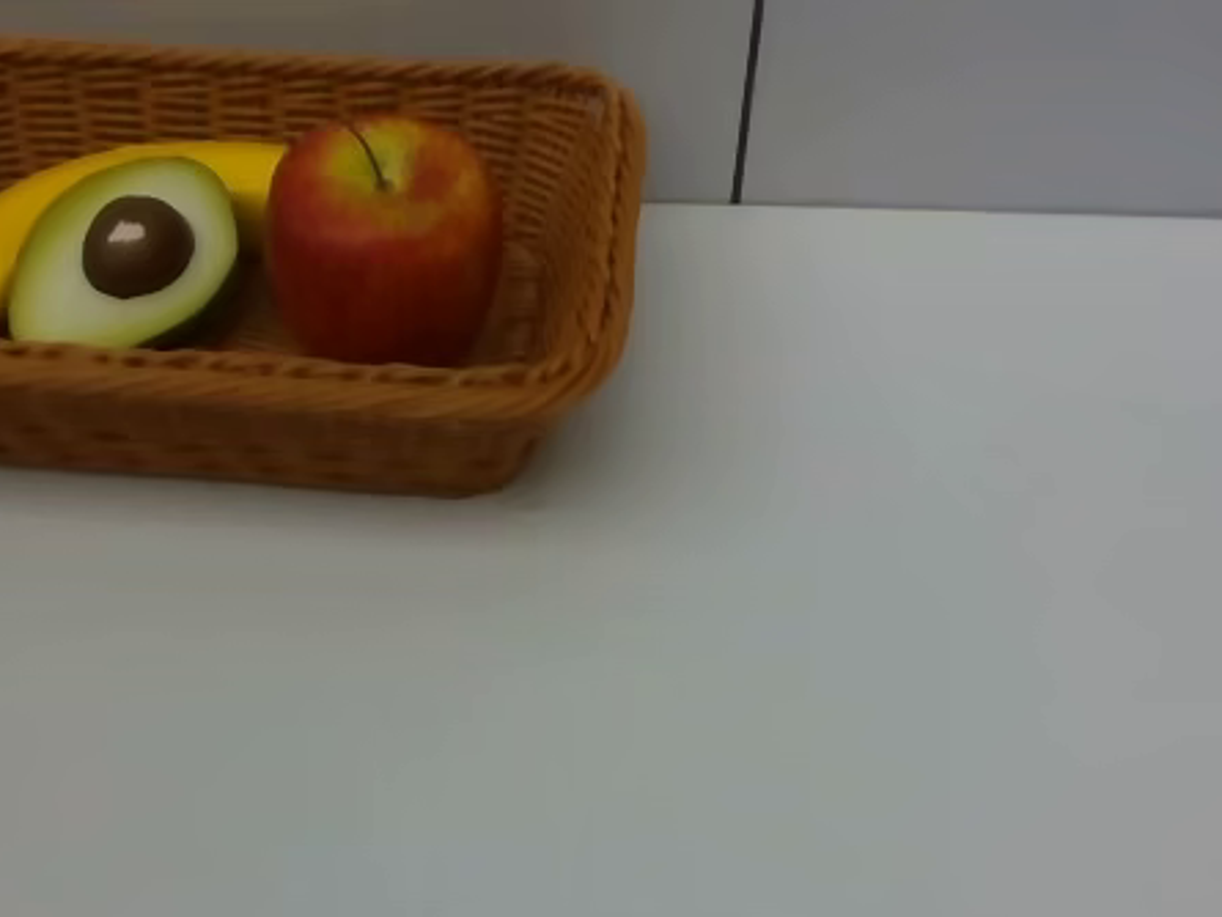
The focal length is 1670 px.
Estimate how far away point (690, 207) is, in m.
0.700
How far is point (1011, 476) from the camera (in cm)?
59.0
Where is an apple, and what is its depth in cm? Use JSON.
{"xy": [383, 245], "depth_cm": 54.2}
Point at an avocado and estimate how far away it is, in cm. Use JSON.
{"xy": [133, 253], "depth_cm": 57.0}
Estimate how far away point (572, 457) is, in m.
0.591
